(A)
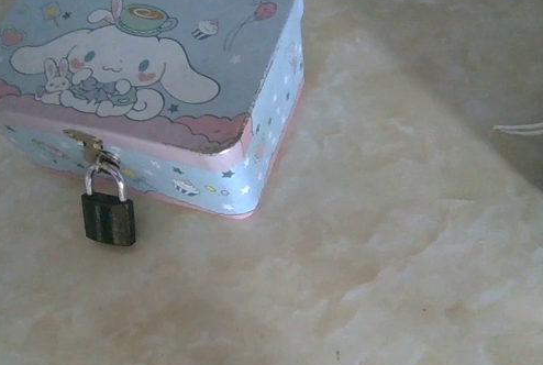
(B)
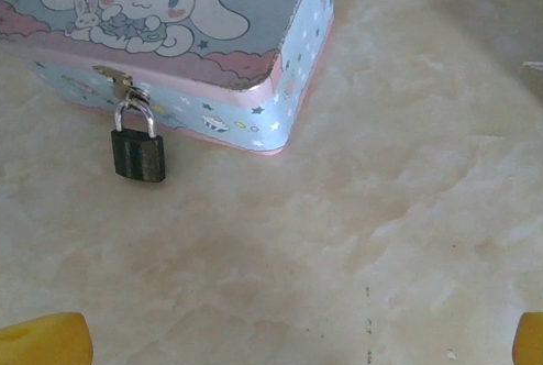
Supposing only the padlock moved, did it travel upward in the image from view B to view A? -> No
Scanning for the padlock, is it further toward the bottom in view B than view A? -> No
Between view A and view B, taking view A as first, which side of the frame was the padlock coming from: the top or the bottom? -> The bottom
